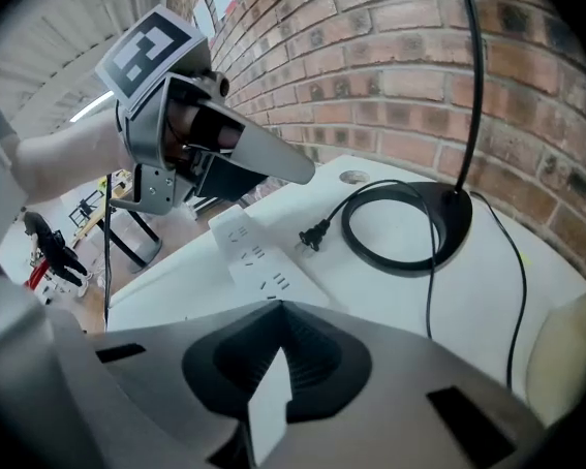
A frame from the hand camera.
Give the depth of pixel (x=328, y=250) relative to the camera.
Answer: ~17.7cm
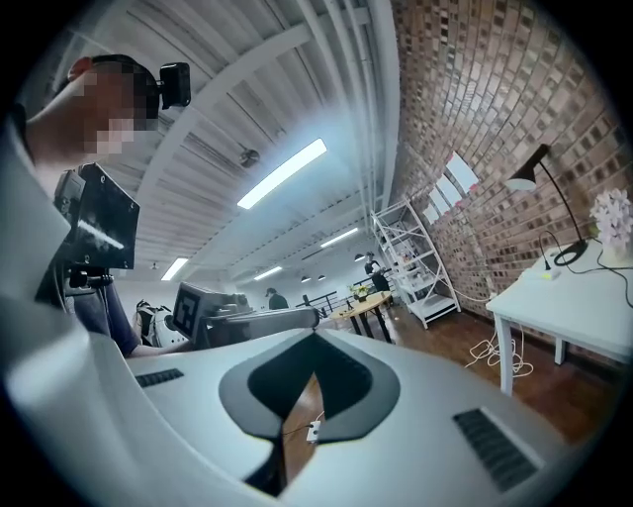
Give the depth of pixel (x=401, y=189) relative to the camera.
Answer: ~209.5cm
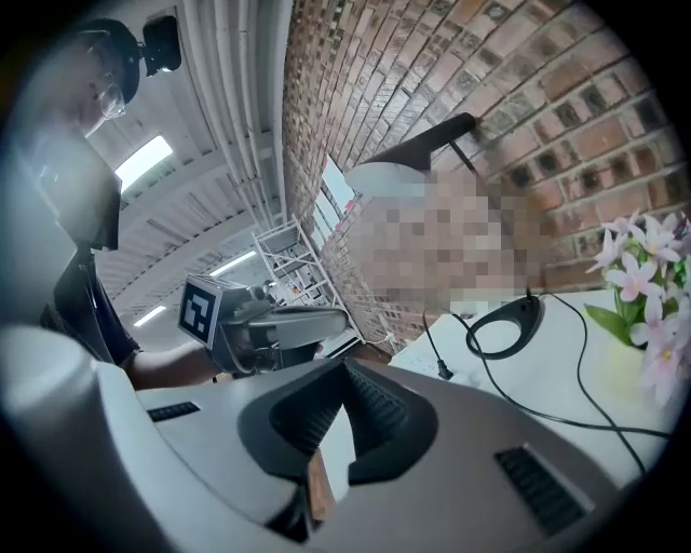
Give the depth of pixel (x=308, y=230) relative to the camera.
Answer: ~184.3cm
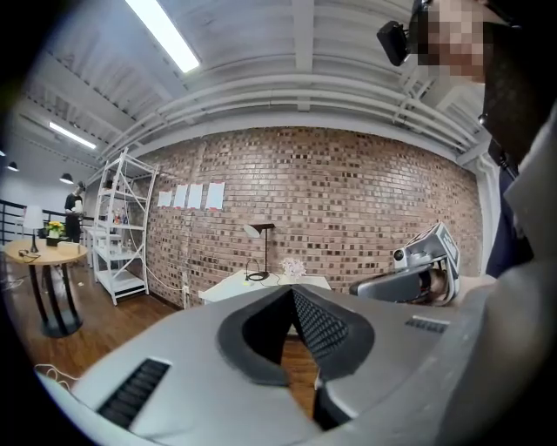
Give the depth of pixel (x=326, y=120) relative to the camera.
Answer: ~131.8cm
